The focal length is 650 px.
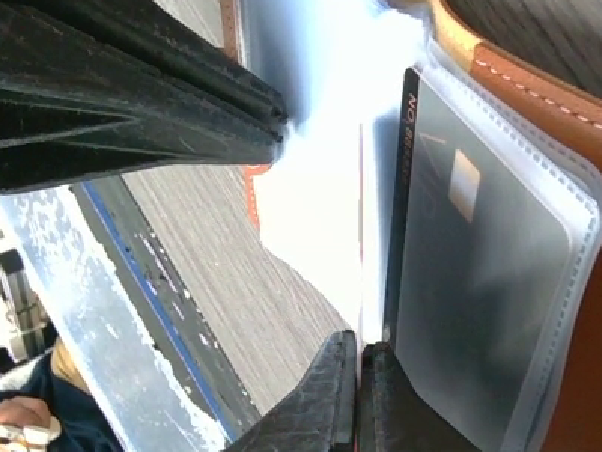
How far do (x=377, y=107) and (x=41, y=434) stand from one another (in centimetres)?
107.9

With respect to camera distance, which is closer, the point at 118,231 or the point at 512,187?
the point at 512,187

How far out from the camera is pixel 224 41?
195 millimetres

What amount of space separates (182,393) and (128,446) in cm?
38.6

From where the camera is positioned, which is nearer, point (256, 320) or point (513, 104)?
point (513, 104)

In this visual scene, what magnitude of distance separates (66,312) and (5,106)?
0.603 metres

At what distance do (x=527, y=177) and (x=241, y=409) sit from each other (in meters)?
0.284

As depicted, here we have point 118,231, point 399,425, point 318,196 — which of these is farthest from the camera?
point 118,231

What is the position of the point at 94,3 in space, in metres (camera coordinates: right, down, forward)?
(-0.043, -0.046, 0.145)

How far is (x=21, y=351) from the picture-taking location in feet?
3.659

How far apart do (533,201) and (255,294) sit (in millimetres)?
184

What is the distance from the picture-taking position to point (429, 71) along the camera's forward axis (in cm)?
12.0

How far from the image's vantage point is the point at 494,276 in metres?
0.112

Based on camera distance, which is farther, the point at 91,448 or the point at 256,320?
the point at 91,448

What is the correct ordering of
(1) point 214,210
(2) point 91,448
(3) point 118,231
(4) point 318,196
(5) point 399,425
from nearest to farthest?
1. (5) point 399,425
2. (4) point 318,196
3. (1) point 214,210
4. (3) point 118,231
5. (2) point 91,448

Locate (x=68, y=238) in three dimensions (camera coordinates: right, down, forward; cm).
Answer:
(-18.1, 1.1, 53.5)

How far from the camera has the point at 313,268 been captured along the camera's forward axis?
0.640 feet

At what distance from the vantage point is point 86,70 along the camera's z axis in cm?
14.1

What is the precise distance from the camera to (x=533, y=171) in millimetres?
99

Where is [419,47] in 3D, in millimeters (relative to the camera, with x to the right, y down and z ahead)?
(23, -34, 125)

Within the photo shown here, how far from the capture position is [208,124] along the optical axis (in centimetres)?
16.1

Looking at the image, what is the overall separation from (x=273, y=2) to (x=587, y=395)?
116mm

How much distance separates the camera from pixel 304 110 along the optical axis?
169 mm
